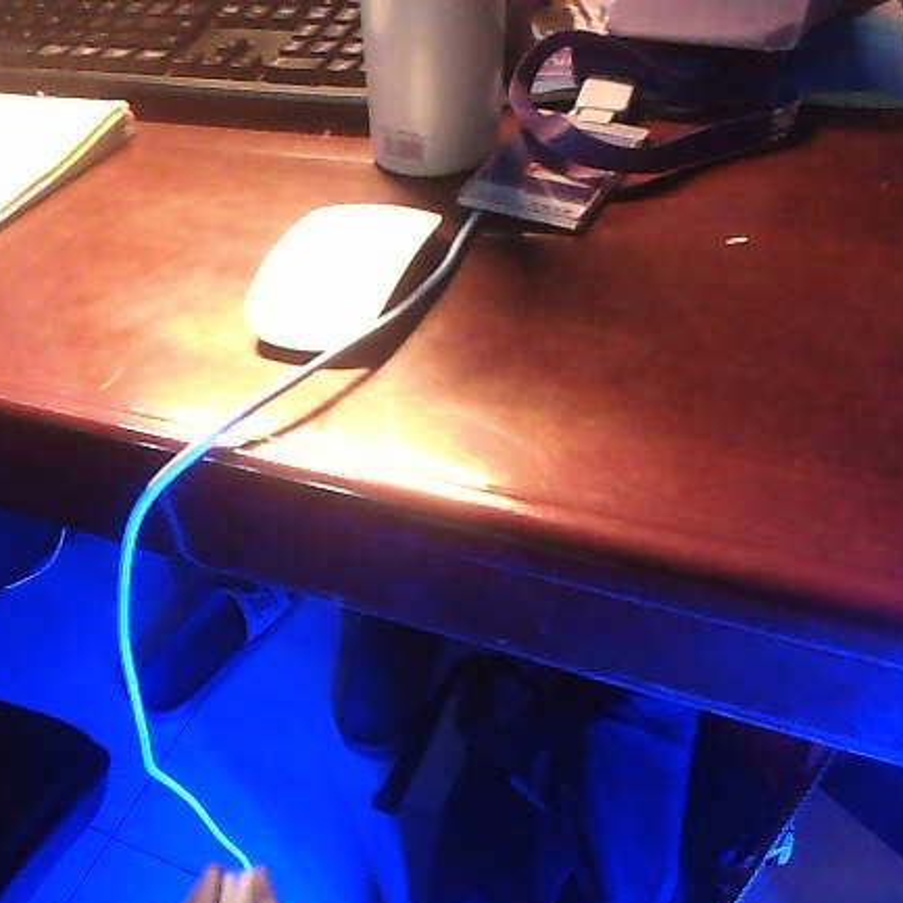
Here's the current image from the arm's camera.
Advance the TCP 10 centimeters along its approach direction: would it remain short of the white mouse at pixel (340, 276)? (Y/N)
Y
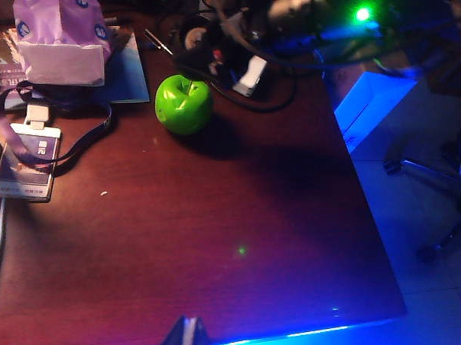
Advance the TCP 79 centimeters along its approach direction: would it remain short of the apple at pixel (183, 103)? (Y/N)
N
